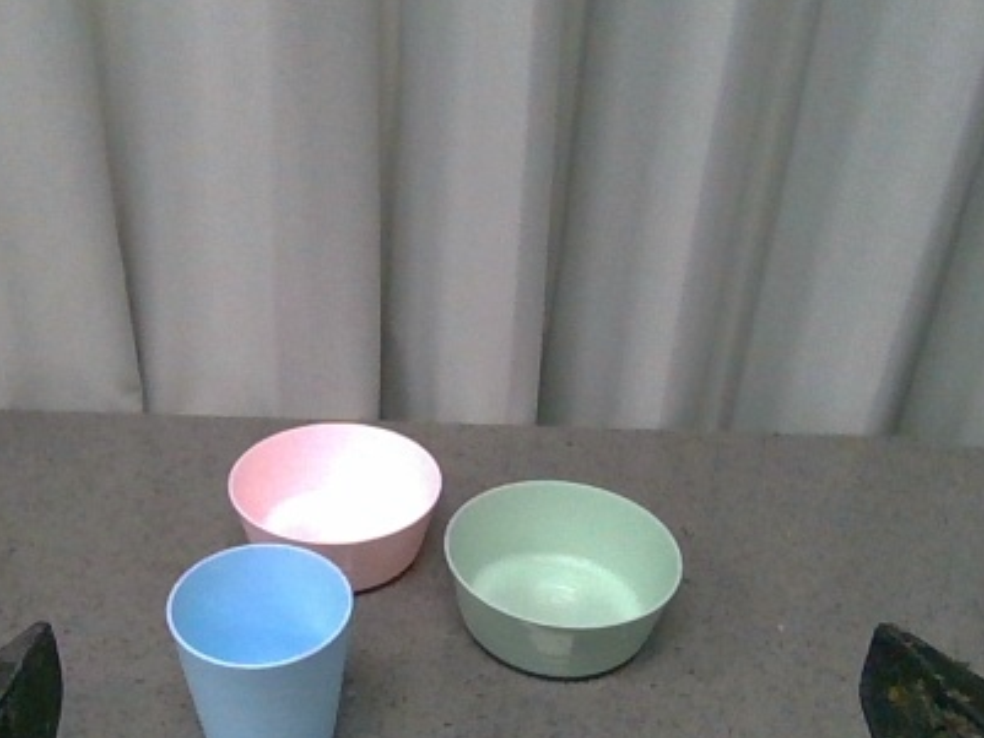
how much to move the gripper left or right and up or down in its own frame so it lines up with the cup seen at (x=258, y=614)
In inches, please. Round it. 2 in left and 9 in down.
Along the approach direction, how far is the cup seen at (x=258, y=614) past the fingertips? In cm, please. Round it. 27 cm.
